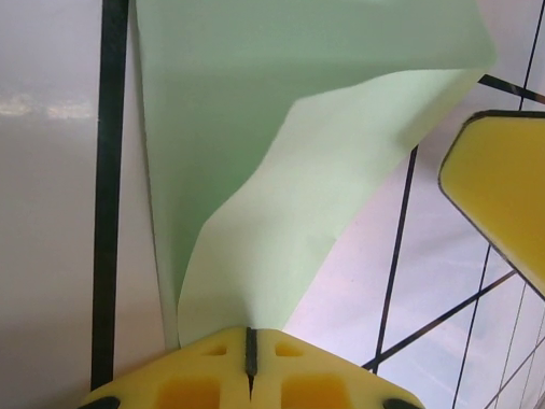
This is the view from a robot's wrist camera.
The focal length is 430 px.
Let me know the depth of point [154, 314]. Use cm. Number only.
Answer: 8
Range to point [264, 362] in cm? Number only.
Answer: 8
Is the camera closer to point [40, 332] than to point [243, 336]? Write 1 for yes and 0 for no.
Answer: 1
